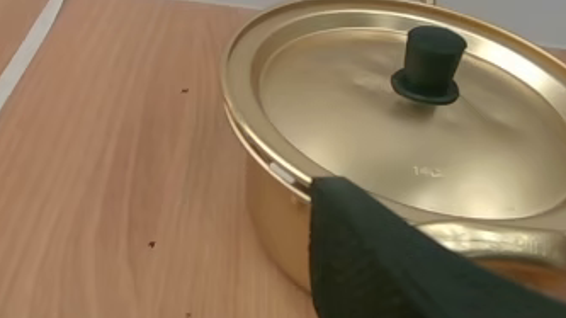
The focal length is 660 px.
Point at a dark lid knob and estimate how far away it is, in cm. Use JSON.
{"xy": [432, 55], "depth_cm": 26.3}
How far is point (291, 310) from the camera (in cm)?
27.1
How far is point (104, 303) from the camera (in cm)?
26.6
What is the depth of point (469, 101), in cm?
27.7
